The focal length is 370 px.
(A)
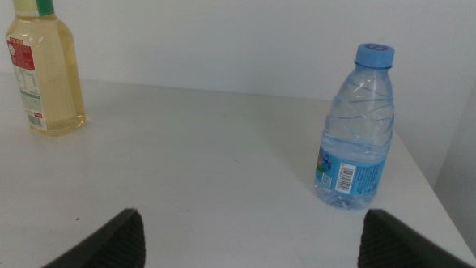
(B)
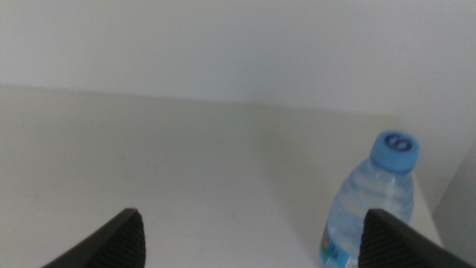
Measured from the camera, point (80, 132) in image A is 48.8 cm away.
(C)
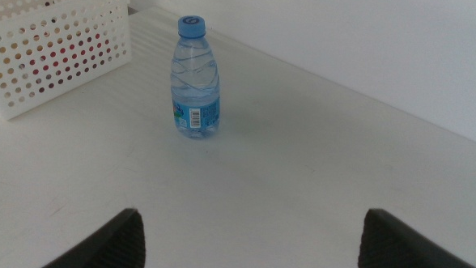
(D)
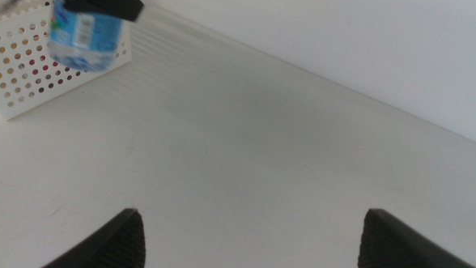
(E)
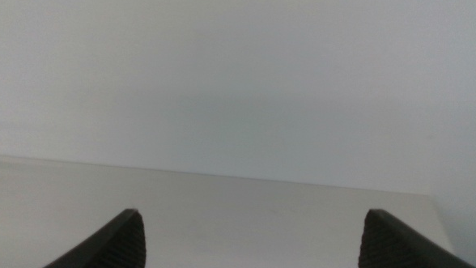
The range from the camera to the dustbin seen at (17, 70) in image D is 49.9 cm.
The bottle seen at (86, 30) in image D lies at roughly 34.0 cm from the camera.
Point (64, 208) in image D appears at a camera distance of 43.4 cm.
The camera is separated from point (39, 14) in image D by 48.2 cm.
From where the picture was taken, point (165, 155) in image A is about 45.5 cm away.
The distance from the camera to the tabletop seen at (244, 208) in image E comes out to 60.2 cm.
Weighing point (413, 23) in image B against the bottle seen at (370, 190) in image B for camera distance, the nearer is the bottle seen at (370, 190) in image B.
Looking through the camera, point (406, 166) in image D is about 50.7 cm away.
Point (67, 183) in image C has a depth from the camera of 45.8 cm.
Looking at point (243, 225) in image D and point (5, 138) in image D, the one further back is point (5, 138) in image D.
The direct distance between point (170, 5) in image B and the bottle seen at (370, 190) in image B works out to 36.0 cm.
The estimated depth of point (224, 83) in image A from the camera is 65.5 cm.
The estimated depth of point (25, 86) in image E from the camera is 69.6 cm.
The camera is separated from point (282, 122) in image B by 57.3 cm.
